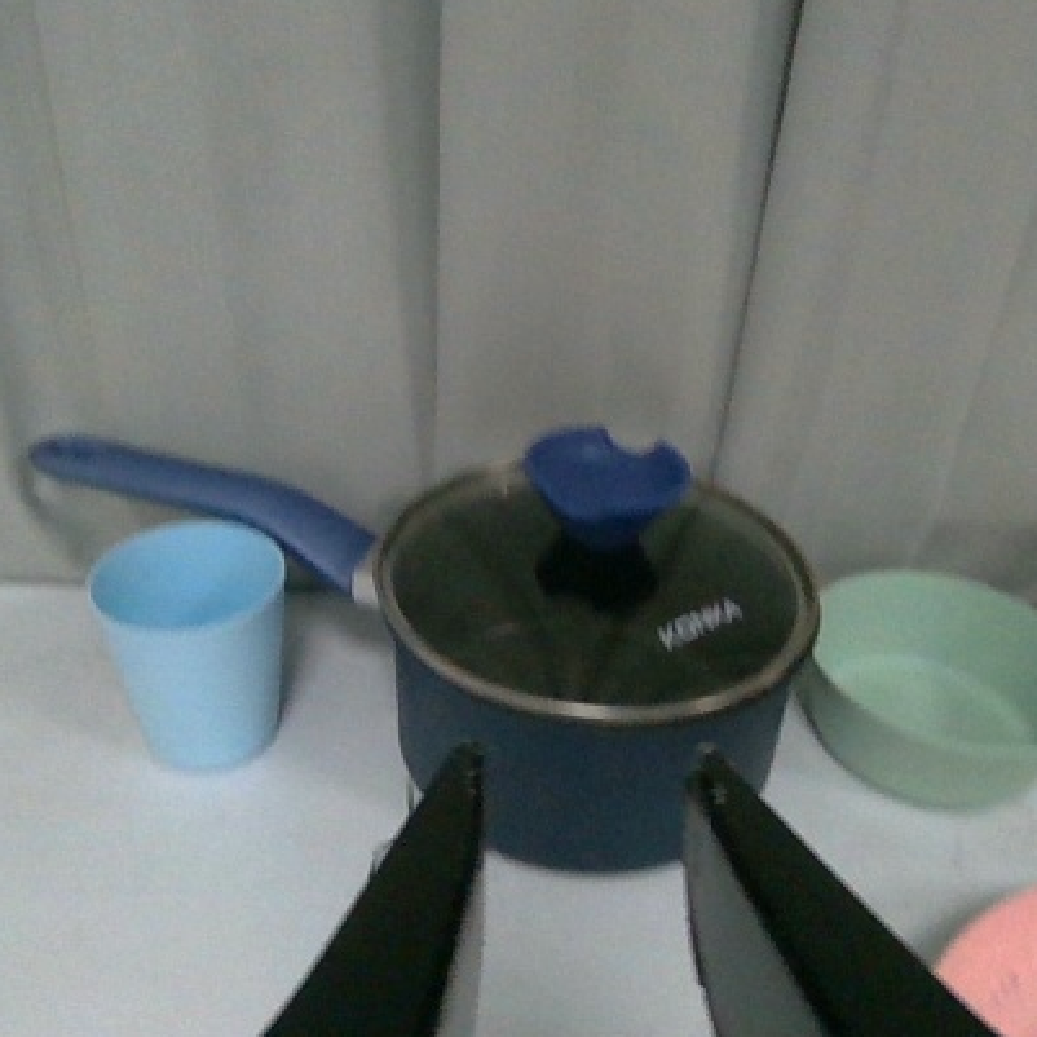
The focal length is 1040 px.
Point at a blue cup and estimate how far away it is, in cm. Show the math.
Position in the image: (187, 596)
Opposite edges: (187, 523), (187, 769)
Apparent size = 769 − 523 = 246 px
Physical size ≈ 10.2 cm
Distance from the camera = focal length × physical size / apparent size = 1040 × 10.2 / 246 = 43.1 cm
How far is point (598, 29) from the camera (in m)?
0.354
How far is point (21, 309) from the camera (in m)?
0.432
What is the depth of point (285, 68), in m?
0.366
